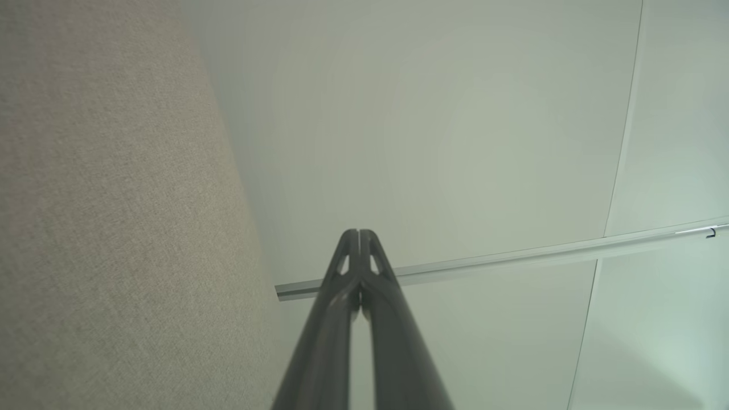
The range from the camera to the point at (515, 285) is 88.1 cm.
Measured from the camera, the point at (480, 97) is 63.8 cm away.
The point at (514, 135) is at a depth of 66.9 cm.
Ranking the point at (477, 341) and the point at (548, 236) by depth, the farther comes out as the point at (477, 341).
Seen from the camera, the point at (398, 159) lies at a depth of 74.0 cm.
